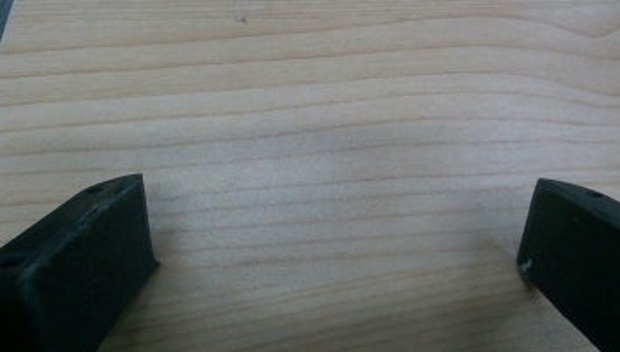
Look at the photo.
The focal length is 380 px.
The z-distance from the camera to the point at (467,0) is 135 millimeters.
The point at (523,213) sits 102 millimeters from the camera.
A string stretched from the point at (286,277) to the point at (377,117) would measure 53 millimeters.
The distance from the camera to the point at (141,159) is 104 millimeters.
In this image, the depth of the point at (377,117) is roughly 113 millimeters.
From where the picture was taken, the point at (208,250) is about 94 millimeters away.
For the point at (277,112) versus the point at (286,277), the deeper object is the point at (277,112).
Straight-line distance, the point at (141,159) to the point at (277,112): 41 millimeters.
